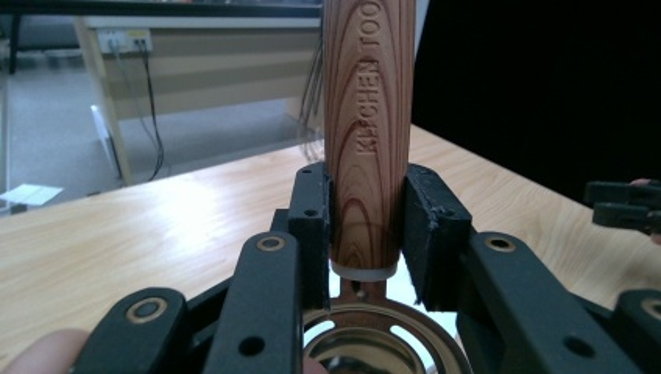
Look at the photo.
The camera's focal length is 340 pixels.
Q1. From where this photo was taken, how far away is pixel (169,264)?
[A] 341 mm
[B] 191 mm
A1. A

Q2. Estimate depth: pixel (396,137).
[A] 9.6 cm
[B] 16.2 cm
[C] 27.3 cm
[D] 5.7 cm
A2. A

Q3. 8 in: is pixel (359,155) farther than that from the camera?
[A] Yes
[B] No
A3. B

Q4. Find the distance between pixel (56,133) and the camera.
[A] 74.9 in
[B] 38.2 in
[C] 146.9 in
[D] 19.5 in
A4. A

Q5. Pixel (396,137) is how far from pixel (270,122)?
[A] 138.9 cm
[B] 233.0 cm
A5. B

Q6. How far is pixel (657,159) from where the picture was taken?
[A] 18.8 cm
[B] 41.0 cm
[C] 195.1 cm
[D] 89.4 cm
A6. D

